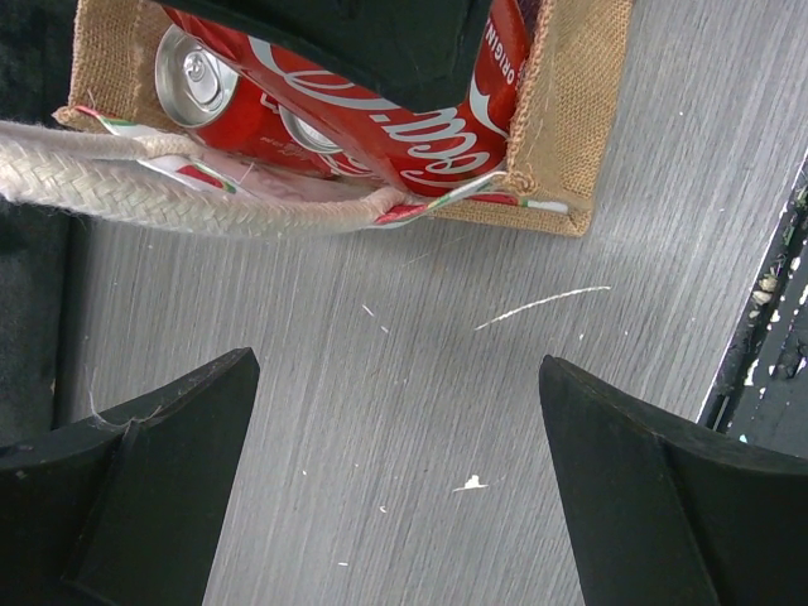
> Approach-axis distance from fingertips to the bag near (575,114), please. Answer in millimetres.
143mm
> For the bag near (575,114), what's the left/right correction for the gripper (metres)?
right by 0.085m
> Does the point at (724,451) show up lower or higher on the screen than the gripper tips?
lower
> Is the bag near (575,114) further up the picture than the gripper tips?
yes
